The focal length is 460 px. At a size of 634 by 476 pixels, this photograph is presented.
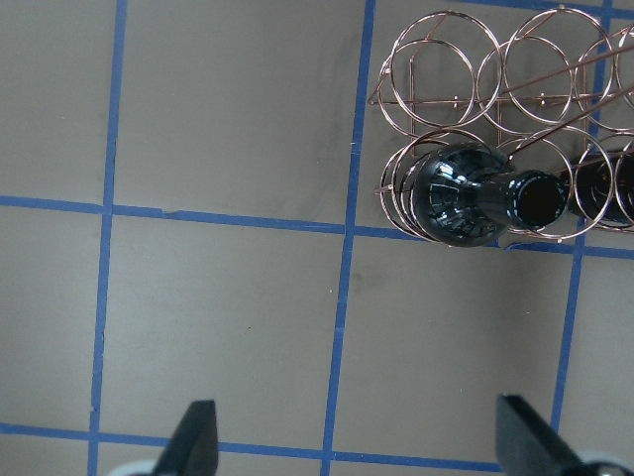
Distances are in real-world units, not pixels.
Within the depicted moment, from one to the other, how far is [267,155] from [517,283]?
287 mm

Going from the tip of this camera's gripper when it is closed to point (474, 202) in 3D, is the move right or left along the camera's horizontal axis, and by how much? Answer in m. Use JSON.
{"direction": "right", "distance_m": 0.080}

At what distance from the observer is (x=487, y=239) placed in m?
0.31

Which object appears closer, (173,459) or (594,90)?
(173,459)

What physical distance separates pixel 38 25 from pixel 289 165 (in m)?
0.28

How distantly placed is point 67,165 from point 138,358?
20.8 centimetres

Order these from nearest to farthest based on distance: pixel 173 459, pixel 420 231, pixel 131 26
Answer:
1. pixel 173 459
2. pixel 420 231
3. pixel 131 26

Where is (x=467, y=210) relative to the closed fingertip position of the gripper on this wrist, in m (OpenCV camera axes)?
(0.078, -0.075, 0.123)

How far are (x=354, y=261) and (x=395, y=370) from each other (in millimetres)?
123

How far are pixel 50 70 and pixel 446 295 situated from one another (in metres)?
0.46

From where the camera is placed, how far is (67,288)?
0.47 m

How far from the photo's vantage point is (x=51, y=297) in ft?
1.53

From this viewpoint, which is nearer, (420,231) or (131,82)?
(420,231)

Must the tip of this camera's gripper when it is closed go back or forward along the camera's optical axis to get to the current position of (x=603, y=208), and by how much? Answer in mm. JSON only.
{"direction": "forward", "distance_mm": 195}

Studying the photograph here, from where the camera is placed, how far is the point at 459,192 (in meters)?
0.29

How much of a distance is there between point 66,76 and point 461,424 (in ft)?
1.76

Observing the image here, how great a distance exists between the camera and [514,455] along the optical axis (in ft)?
0.43

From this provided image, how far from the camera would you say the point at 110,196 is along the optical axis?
0.46 metres

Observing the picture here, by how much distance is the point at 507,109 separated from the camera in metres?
0.46

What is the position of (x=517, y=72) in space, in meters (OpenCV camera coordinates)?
(0.195, -0.163, 0.458)

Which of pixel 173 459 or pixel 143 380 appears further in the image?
pixel 143 380

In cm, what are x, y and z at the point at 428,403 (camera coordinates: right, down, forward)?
(11.1, 17.7, 48.1)

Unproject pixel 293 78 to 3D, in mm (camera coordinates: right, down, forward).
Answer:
(-29, -155, 454)

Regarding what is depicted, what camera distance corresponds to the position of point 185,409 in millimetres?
478

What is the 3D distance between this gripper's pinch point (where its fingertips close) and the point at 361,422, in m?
0.35

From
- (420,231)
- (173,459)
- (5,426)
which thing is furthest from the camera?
(5,426)

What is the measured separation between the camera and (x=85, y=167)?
1.500 ft
